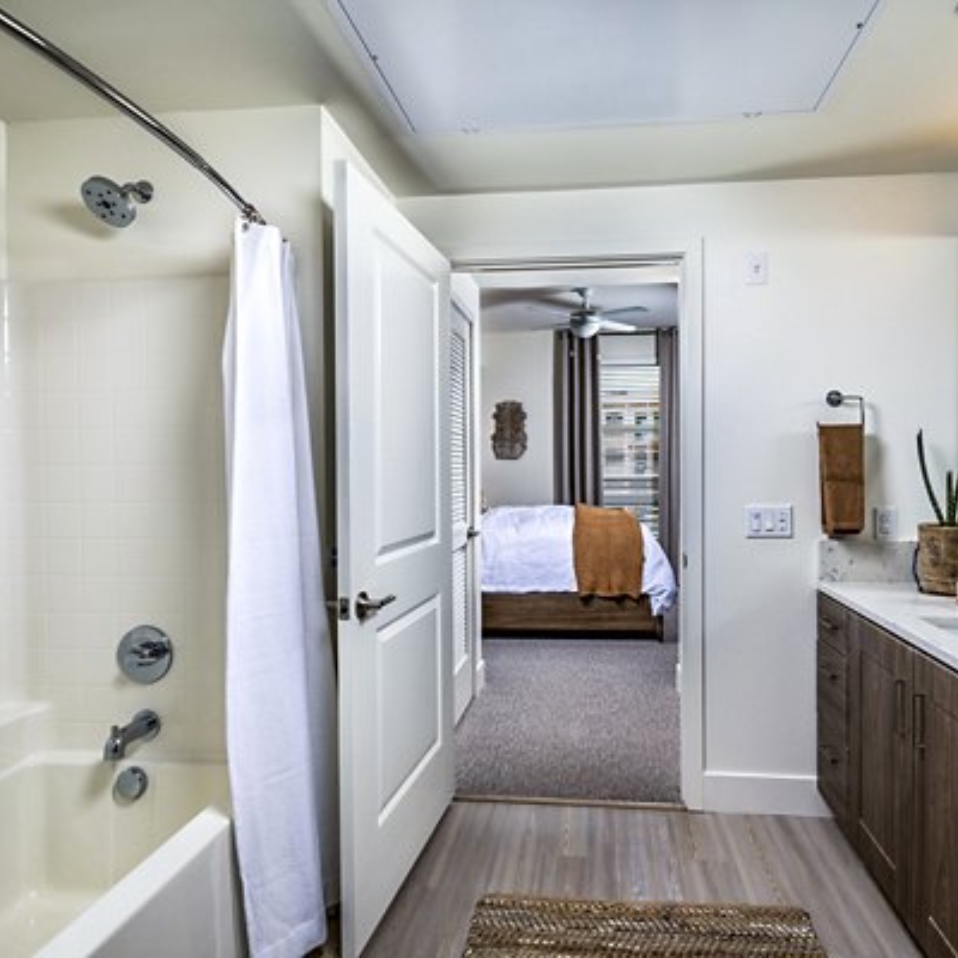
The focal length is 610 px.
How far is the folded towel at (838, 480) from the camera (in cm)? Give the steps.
Endpoints: (840, 422), (843, 536)
True span ~ 39.2 cm
Apparent span = sqrt((843 - 840)**2 + (536 - 422)**2) = 114 px
Distance = focal length * true span / apparent span = 610 * 39.2 / 114 = 209.8 cm
